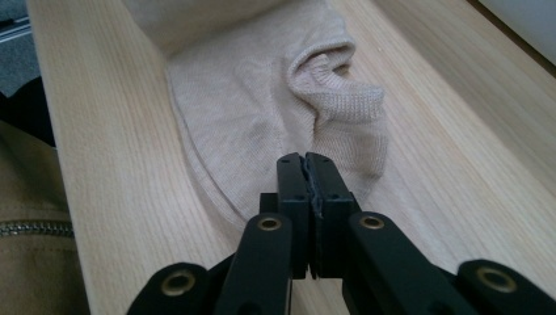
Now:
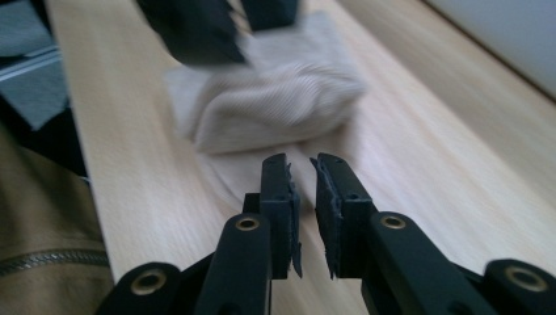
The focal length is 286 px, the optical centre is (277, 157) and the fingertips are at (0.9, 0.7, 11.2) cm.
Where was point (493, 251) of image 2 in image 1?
[490, 248]
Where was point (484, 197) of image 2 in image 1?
[485, 190]
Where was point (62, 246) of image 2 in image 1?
[28, 216]
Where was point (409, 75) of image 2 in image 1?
[415, 53]
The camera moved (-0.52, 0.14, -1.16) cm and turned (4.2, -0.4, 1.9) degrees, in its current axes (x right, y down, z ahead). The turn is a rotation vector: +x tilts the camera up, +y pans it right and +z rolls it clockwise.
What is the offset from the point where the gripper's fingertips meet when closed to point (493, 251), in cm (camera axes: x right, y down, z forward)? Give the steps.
Match in image 1: (490, 248)
Lens distortion: small
Corrected for the turn = (490, 248) rotated by (-4.2, 0.4, -1.9) degrees = (502, 265)
Shift in y = 265 − 251 = 14 px
Pixels from centre = 265 − 157 = 108 px
Depth = (focal length × move down − pixels from centre × move ahead) ÷ shift = (286 × 0.14 − 108 × (-1.16)) ÷ 14 = (40.04 − (-125.28)) ÷ 14 = 165.32 ÷ 14 = 11.8 cm
Right of the camera = (x − centre x) × depth ÷ focal length = (493 − 277) × 11.8 ÷ 286 = 8.9 cm
Down from the camera = (y − centre y) × depth ÷ focal length = (251 − 157) × 11.8 ÷ 286 = 3.9 cm
From the fingertips = (right, down, depth) − fingertips = (8.9, 3.9, 11.8) − (0.9, 0.7, 11.2) = (8.0, 3.2, 0.6) cm
Would the fingertips close on that exact spot? no
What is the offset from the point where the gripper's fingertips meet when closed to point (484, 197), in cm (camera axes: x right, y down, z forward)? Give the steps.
Match in image 1: (485, 190)
Lens distortion: small
Corrected for the turn = (485, 190) rotated by (-4.2, 0.4, -1.9) degrees = (492, 205)
Shift in x = 492 − 484 = 8 px, too small to triangulate
Depth ≈ 12.4 cm
Right of the camera = (x − centre x) × depth ÷ focal length = (484 − 277) × 12.4 ÷ 286 = 9.0 cm
Down from the camera = (y − centre y) × depth ÷ focal length = (197 − 157) × 12.4 ÷ 286 = 1.7 cm
From the fingertips = (right, down, depth) − fingertips = (9.0, 1.7, 12.4) − (0.9, 0.7, 11.2) = (8.1, 1.0, 1.2) cm
Would the fingertips close on that exact spot? no
